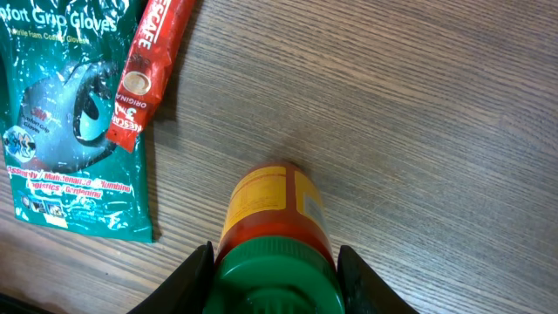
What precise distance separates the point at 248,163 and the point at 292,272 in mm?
161

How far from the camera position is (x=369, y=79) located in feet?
0.641

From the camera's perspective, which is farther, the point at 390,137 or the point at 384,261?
the point at 384,261

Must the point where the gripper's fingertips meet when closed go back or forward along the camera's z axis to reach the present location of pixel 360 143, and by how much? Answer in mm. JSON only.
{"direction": "forward", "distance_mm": 115}

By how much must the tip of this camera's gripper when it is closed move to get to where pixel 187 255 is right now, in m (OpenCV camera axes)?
(-0.085, 0.060, 0.177)

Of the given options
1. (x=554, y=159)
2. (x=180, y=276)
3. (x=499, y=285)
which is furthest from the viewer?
(x=499, y=285)

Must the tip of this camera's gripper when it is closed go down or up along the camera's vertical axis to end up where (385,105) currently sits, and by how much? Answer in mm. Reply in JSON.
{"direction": "up", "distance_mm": 71}

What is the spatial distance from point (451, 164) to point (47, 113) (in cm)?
31.7

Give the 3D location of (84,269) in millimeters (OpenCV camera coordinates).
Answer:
(-208, 122, 303)

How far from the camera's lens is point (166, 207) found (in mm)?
258

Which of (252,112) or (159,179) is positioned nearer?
(252,112)

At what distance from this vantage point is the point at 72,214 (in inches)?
9.95

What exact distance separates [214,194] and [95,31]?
15.1cm

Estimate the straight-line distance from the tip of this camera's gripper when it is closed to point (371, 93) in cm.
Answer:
14.6

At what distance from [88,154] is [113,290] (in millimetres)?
166

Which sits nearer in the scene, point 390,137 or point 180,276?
point 180,276

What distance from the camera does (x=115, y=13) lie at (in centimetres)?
19.5

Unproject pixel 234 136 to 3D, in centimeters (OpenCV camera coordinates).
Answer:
(-3.3, -1.6, 22.5)

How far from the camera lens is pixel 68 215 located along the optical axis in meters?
0.254

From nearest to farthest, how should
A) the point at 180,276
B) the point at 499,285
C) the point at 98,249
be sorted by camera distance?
the point at 180,276 < the point at 499,285 < the point at 98,249

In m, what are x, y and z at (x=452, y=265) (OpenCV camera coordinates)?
(0.144, 0.089, 0.229)

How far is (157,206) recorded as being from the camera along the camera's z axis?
0.851ft

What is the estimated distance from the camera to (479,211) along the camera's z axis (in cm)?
21.1

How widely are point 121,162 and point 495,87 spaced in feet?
0.917

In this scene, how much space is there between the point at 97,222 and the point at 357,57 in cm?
25.9

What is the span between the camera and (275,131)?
21.9cm

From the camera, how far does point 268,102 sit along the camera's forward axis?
0.697 feet
